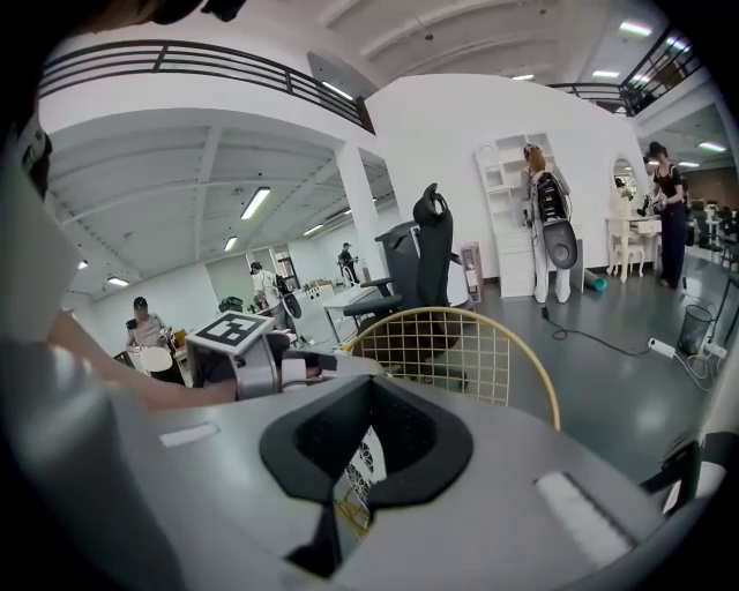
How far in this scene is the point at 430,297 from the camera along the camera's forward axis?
0.81 m

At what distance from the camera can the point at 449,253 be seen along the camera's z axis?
64.1cm

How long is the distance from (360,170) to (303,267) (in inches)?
151.54

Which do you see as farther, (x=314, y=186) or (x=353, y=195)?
(x=314, y=186)

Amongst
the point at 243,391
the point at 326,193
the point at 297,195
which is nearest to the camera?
the point at 243,391

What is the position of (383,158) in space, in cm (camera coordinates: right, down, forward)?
(17.8, -221.7, 247.3)

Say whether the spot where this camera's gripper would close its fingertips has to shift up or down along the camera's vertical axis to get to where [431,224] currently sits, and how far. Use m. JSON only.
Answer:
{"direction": "up", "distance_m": 0.394}

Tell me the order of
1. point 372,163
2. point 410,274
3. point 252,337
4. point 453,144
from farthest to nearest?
point 372,163 > point 453,144 > point 410,274 > point 252,337

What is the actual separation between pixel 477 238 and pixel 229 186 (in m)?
3.80

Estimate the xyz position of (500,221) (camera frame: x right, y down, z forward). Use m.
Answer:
(1.584, -0.890, 1.801)

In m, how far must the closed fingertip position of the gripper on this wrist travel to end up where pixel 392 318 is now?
0.37

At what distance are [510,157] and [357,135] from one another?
2.04 m

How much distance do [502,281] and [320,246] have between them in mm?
4972

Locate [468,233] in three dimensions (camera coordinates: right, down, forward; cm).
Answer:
(133.0, -82.3, 220.1)

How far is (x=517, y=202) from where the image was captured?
1.59 m

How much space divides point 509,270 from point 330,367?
2.14 meters

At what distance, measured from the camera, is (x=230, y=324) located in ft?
0.44

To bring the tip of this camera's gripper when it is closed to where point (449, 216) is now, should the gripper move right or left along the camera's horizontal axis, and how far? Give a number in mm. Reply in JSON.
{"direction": "right", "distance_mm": 296}

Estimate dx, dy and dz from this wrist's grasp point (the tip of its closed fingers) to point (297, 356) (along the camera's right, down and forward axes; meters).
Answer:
(-0.061, 0.004, 0.037)

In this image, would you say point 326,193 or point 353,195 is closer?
point 353,195

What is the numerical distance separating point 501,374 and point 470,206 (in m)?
2.09

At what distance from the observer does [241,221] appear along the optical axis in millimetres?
3485

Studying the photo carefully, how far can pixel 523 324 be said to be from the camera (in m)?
1.22

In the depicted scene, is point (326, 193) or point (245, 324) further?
point (326, 193)

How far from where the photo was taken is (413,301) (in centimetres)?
150.9

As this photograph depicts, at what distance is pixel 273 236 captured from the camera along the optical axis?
4.80 m

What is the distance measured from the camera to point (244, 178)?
6.649ft
